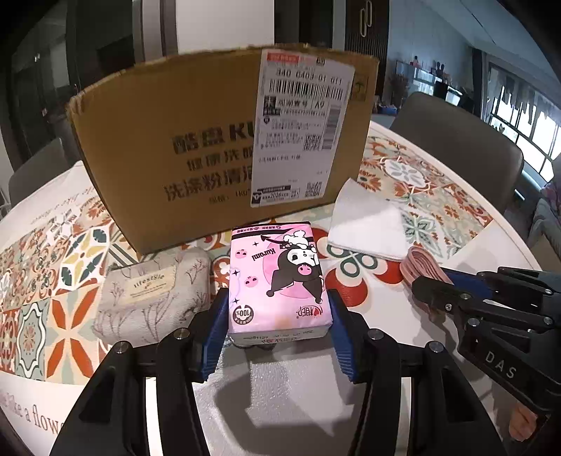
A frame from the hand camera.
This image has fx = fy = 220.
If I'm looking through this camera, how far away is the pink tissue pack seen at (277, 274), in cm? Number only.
11.5
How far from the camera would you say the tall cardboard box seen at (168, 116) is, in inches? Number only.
4.0
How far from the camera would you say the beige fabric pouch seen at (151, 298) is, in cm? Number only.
12.1
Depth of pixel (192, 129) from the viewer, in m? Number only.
0.115
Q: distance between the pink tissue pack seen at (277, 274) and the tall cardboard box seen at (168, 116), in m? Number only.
0.114
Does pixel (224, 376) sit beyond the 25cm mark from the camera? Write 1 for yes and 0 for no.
0
